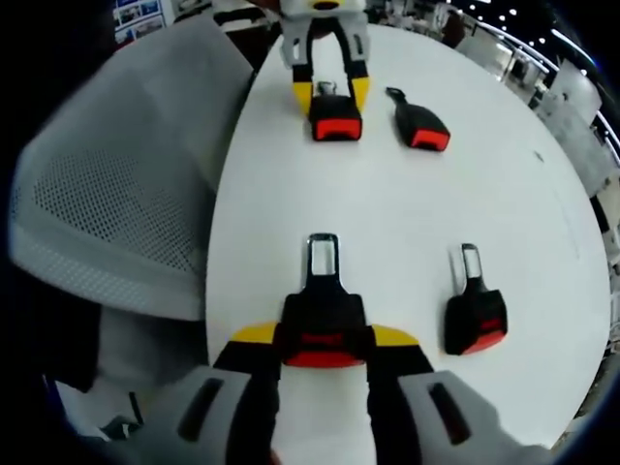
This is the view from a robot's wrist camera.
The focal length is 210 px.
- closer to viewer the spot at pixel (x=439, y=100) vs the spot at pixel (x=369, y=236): the spot at pixel (x=369, y=236)
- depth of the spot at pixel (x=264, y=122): 213 millimeters
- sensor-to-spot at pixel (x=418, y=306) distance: 128 millimeters
